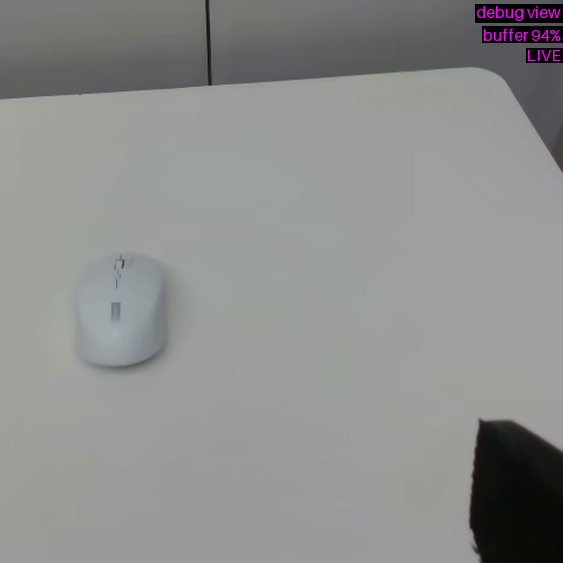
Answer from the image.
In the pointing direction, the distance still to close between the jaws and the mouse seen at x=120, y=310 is 32.3 cm.
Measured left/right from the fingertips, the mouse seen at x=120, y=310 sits 4.7 cm to the left.
